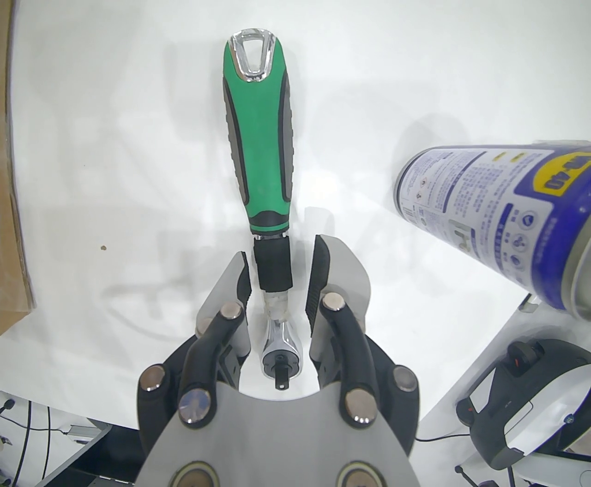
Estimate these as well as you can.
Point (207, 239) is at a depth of 143 mm.
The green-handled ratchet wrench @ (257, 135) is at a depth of 94 mm.
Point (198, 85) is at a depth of 107 mm.
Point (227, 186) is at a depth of 129 mm.
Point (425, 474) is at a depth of 1394 mm.
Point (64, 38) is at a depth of 95 mm.
